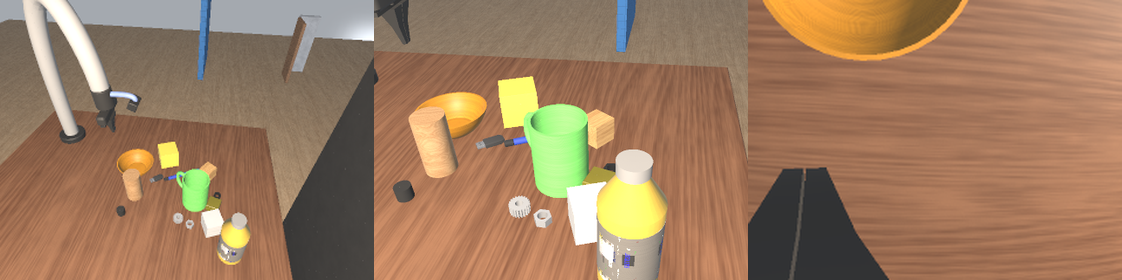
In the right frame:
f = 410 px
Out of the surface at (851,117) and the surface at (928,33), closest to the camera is the surface at (928,33).
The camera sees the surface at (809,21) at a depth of 0.199 m.
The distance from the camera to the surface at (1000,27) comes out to 0.250 m.
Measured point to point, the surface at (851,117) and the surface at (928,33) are 0.087 m apart.
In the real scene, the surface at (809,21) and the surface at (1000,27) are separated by 0.119 m, point to point.
